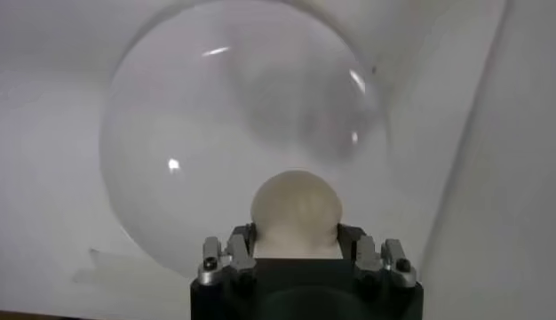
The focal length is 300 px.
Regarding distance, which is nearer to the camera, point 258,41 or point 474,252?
point 258,41

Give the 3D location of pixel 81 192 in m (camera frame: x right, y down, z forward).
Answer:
(-0.211, 0.035, 0.317)

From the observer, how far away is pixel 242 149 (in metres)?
0.34

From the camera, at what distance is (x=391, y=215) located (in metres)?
0.38

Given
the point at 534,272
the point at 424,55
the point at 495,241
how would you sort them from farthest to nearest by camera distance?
the point at 424,55
the point at 495,241
the point at 534,272

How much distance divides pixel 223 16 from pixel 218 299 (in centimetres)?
26.3

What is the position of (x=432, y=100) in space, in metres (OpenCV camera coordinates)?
(0.192, -0.074, 0.363)

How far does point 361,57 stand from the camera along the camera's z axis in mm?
331

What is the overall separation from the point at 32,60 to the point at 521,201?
52.0 cm

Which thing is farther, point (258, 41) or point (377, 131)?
point (377, 131)

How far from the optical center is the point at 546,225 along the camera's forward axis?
0.28m

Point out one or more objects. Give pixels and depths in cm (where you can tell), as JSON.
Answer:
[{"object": "plate", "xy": [200, 131], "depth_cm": 32.5}, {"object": "baozi", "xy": [296, 211]}]

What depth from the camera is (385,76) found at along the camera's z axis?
13.78 inches

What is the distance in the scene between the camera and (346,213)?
36.6cm

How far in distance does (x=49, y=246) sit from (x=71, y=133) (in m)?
0.13

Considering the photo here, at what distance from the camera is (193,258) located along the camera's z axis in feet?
1.11

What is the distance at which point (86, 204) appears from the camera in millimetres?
320

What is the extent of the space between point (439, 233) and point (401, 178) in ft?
0.31
